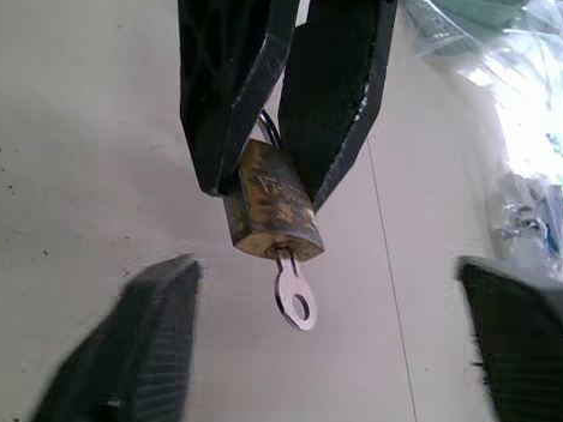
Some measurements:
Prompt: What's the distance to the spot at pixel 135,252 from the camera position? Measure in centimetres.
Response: about 15.1 centimetres

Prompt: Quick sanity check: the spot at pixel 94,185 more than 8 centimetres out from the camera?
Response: yes

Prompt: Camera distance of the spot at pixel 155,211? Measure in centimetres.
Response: about 16.2 centimetres

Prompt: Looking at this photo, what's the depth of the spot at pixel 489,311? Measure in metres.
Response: about 0.089 metres

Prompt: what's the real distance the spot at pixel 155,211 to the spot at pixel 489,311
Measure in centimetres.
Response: about 11.1 centimetres

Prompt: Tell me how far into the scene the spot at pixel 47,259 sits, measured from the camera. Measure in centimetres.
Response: about 12.8 centimetres

